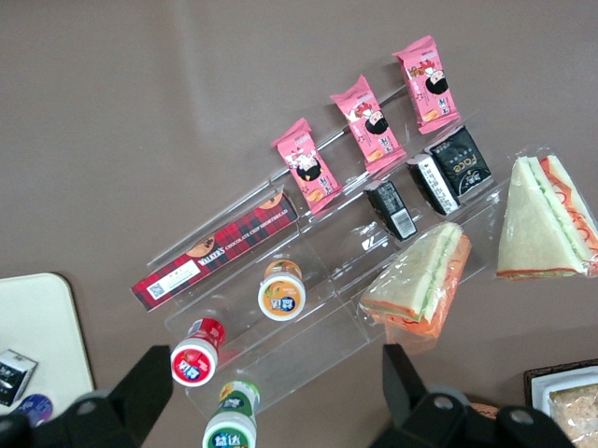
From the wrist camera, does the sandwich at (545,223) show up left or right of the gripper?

right

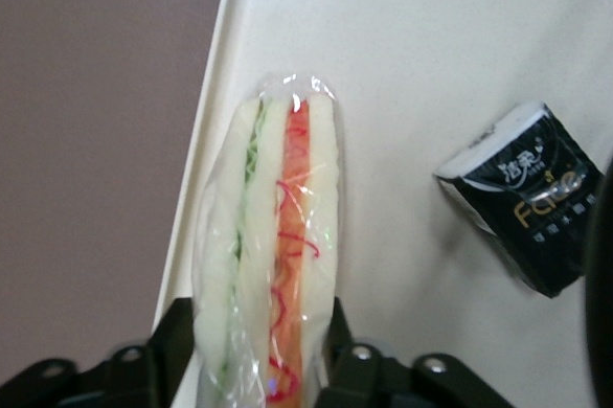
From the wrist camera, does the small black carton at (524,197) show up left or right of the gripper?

right

